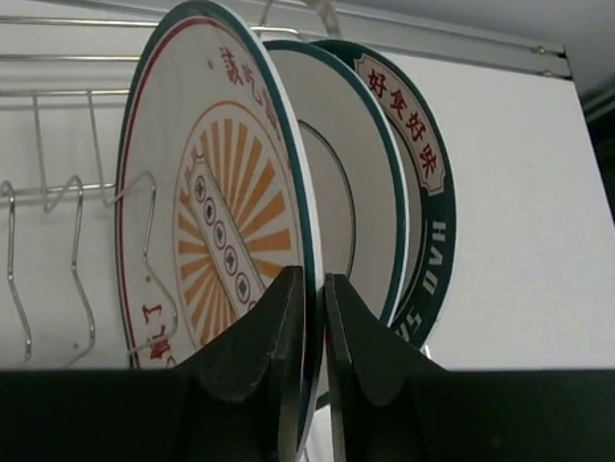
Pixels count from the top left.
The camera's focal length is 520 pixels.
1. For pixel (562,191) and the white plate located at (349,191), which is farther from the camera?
pixel (562,191)
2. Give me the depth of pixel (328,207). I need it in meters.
0.236 m
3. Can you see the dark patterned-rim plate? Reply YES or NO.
YES
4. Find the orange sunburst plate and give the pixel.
(218,231)
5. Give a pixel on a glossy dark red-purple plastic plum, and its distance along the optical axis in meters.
I can't tell, because I don't see any glossy dark red-purple plastic plum.
